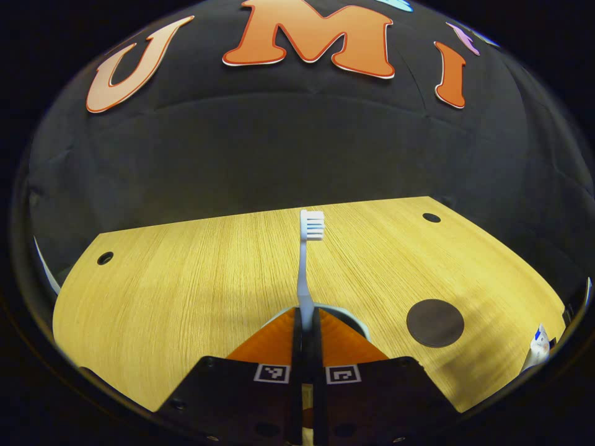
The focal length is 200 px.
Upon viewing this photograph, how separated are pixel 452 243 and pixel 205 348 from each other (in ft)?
1.72

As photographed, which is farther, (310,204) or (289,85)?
(310,204)

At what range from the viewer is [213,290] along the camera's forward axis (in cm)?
27.2

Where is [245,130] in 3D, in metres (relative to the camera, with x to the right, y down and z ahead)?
(-0.107, -0.215, 0.355)

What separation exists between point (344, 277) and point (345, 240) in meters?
0.11

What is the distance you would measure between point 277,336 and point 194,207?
434mm

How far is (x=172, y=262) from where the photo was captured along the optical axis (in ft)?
1.05

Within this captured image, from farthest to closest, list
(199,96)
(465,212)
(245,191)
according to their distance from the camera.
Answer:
1. (465,212)
2. (245,191)
3. (199,96)

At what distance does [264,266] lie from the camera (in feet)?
1.07

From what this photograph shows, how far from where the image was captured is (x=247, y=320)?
0.745 ft

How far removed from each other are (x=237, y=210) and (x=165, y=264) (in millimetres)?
229

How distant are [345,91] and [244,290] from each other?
479 millimetres

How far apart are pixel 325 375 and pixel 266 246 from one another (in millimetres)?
322

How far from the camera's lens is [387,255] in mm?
340

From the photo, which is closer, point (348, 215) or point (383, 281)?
point (383, 281)

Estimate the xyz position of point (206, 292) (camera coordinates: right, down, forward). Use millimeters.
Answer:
(-141, 121, 266)

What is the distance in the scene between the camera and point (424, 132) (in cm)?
42.3

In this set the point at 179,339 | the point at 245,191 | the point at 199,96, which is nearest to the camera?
the point at 179,339

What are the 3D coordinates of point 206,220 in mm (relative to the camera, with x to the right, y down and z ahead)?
(-229, -9, 460)

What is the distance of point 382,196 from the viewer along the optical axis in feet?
1.77

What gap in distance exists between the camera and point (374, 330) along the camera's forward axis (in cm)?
20.7

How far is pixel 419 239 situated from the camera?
379 mm

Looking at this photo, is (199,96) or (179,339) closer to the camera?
(179,339)
